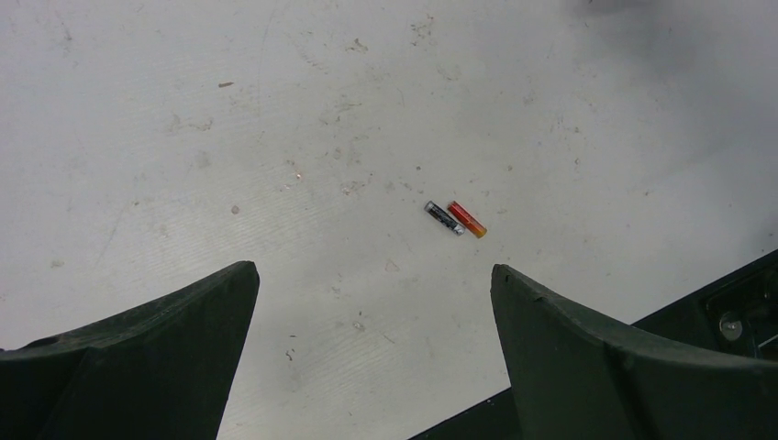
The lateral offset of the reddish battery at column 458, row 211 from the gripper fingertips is 7 cm to the right.
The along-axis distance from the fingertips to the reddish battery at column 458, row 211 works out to 16 cm.
